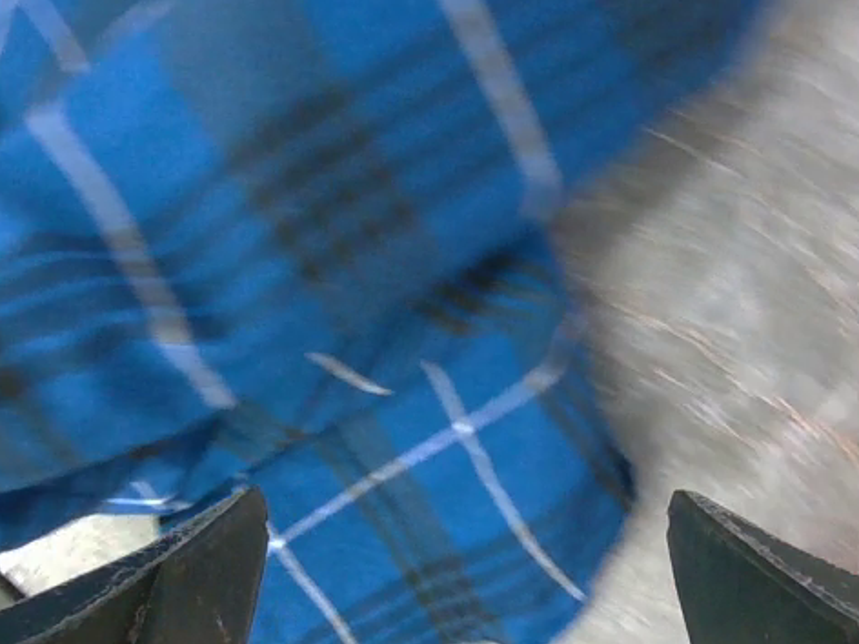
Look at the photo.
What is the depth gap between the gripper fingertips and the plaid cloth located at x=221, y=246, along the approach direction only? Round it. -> Along the gripper's pointing direction, the plaid cloth lies ahead of the fingertips by 3 inches.
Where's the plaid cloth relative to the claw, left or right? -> To bring the tool in line with the plaid cloth, nudge it left.
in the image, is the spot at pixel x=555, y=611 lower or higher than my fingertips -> In the image, the spot at pixel x=555, y=611 appears lower than the fingertips.
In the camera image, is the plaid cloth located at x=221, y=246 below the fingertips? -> No.
